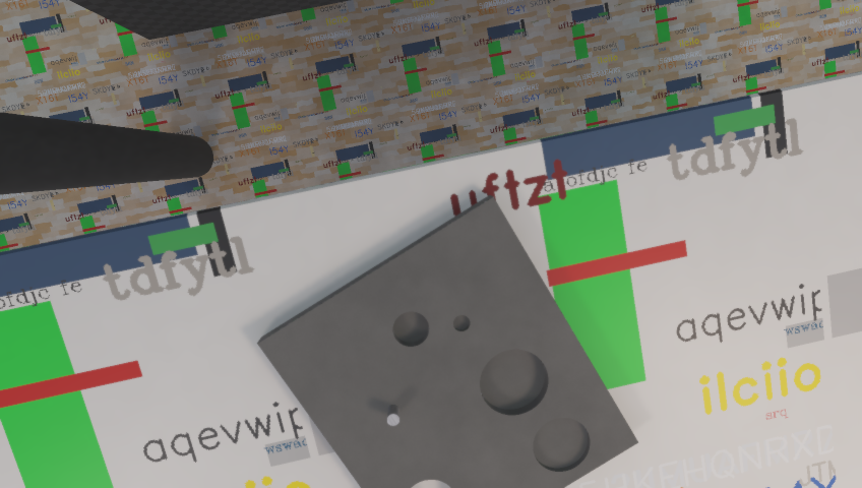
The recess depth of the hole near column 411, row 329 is 0.9 centimetres.
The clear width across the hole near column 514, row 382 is 4.8 centimetres.
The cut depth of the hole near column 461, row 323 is 0.4 centimetres.
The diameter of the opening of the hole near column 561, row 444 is 4.2 centimetres.
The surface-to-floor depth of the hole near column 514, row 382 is 0.9 centimetres.
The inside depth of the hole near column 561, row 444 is 0.5 centimetres.
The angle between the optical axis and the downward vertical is 10 degrees.
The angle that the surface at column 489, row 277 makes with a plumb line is 90 degrees.
